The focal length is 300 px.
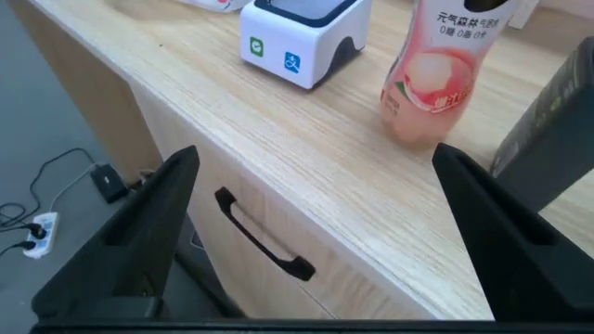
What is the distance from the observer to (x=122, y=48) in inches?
14.45

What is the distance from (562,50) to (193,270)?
1.327 meters

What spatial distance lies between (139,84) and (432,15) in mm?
295

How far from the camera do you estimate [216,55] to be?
1.158ft

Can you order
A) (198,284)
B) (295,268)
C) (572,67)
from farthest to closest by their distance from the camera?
(198,284), (295,268), (572,67)

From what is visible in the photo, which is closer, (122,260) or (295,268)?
(122,260)

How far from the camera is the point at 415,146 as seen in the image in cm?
26.1

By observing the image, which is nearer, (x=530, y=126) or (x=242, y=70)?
(x=530, y=126)

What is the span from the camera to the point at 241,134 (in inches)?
10.89

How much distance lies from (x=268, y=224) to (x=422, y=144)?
6.31 inches

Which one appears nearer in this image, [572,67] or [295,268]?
[572,67]

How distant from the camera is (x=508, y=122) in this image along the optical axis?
0.904ft

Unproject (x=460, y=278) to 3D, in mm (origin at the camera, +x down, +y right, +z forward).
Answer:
(72, 109, 194)

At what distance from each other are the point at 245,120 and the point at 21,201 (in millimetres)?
1826

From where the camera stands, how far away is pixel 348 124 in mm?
279

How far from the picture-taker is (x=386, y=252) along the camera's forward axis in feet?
0.676

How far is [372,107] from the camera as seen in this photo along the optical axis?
292 mm

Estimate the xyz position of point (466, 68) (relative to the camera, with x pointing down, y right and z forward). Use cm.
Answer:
(-6.8, 11.7, 20.2)

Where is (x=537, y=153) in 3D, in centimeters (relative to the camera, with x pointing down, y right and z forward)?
(-0.9, 14.9, 18.1)

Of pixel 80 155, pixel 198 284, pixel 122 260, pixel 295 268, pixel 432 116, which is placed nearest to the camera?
pixel 122 260

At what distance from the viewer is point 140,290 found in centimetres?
7.5

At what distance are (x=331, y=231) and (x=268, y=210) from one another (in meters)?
0.075

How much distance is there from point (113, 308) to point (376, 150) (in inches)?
9.06
